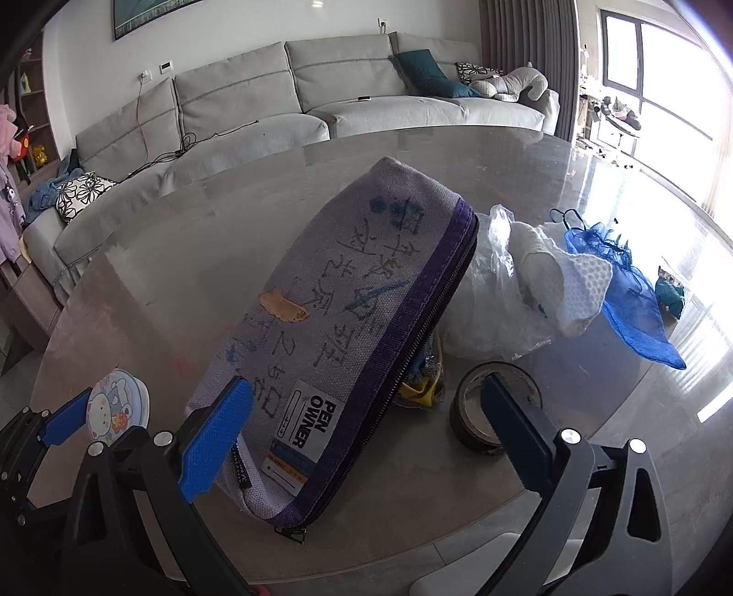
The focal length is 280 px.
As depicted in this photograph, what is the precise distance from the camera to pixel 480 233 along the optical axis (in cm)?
15.2

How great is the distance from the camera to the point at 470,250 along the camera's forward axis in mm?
130

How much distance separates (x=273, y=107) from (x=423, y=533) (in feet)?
5.863

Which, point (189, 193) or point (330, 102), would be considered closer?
point (189, 193)

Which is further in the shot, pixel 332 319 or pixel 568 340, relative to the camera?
pixel 568 340

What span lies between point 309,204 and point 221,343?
0.676ft

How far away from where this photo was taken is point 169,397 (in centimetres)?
15.4

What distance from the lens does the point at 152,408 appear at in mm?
147

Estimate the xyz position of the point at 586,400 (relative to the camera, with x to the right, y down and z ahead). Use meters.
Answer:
(0.136, 0.061, 0.126)

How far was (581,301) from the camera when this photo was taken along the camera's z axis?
110mm

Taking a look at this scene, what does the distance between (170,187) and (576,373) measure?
4.214ft

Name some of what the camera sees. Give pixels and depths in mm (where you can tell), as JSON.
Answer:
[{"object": "dark tape roll", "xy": [477, 413]}, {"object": "white cloth", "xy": [582, 294], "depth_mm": 110}, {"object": "lilac pencil case", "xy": [348, 321], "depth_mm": 120}, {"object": "blue mesh bag", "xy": [632, 298]}, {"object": "yellow wrapper", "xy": [419, 390], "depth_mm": 124}, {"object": "crumpled clear plastic bag", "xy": [495, 294]}]

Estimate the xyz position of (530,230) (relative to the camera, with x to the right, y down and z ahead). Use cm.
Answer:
(10.3, -4.4, 15.0)

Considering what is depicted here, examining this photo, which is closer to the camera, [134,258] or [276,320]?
[276,320]

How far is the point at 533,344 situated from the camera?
5.00 inches

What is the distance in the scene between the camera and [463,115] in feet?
3.848

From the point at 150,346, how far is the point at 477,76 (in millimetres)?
2195

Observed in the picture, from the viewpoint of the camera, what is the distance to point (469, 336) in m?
0.142
